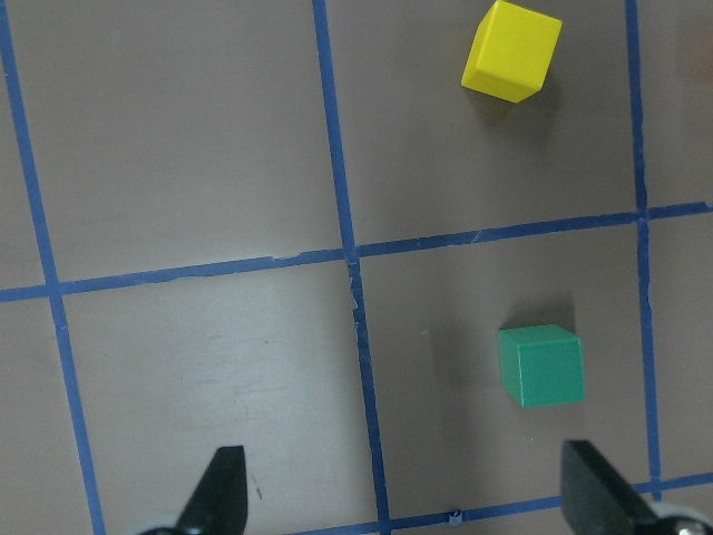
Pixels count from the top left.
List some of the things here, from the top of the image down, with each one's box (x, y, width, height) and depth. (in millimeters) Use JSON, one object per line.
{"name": "yellow cube", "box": [461, 0, 100, 103], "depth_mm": 362}
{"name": "green cube", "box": [499, 324, 86, 84], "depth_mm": 389}

